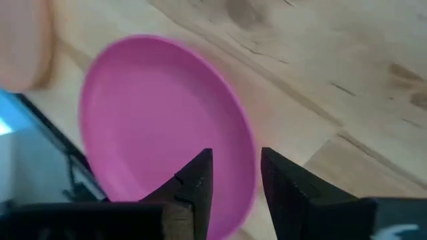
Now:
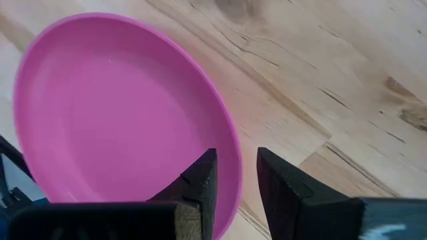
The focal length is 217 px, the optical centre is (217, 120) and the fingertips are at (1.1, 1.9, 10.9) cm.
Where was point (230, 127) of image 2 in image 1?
[246, 125]
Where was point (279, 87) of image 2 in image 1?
[290, 83]
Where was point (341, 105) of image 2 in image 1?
[350, 95]
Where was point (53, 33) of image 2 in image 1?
[106, 55]
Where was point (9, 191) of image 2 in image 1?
[75, 184]
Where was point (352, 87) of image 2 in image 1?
[359, 77]
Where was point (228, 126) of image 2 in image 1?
[245, 125]
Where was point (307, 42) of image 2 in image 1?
[311, 39]
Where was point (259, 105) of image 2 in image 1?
[274, 100]
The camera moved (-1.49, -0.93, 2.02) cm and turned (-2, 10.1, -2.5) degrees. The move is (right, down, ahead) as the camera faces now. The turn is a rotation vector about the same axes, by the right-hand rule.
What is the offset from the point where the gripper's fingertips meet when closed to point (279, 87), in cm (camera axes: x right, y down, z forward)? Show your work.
Match in image 1: (290, 83)
Lens distortion: small
With the camera's turn undone = (290, 83) rotated by (2, -10.1, 2.5) degrees = (251, 79)
Parallax in x = 251 - 279 = -28 px
Pixels from centre = 251 - 217 = 34 px
Depth = (focal length * move right - pixels from centre * move ahead) / parallax = (217 * (-1.49) - 34 * 2.02) / (-28) = (-323.33 - 68.68) / (-28) = -392.01 / (-28) = 14.0 cm
Right of the camera = (x - centre x) * depth / focal length = (279 - 217) * 14.0 / 217 = 4.0 cm
Down from the camera = (y - centre y) * depth / focal length = (87 - 120) * 14.0 / 217 = -2.1 cm
From the fingertips = (right, down, depth) - fingertips = (4.0, -2.1, 14.0) - (1.1, 1.9, 10.9) = (2.9, -4.0, 3.1) cm
Between the fingers? no
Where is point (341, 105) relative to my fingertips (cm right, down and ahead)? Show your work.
Match in image 1: (350, 95)
Lens distortion: small
With the camera's turn undone = (350, 95) rotated by (2, -10.1, 2.5) degrees = (303, 94)
Parallax in x = 303 - 341 = -38 px
Pixels from centre = 303 - 217 = 86 px
Depth = (focal length * move right - pixels from centre * move ahead) / parallax = (217 * (-1.49) - 86 * 2.02) / (-38) = (-323.33 - 173.72) / (-38) = -497.05 / (-38) = 13.1 cm
Right of the camera = (x - centre x) * depth / focal length = (341 - 217) * 13.1 / 217 = 7.5 cm
Down from the camera = (y - centre y) * depth / focal length = (105 - 120) * 13.1 / 217 = -0.9 cm
From the fingertips = (right, down, depth) - fingertips = (7.5, -0.9, 13.1) - (1.1, 1.9, 10.9) = (6.4, -2.8, 2.2) cm
Between the fingers? no
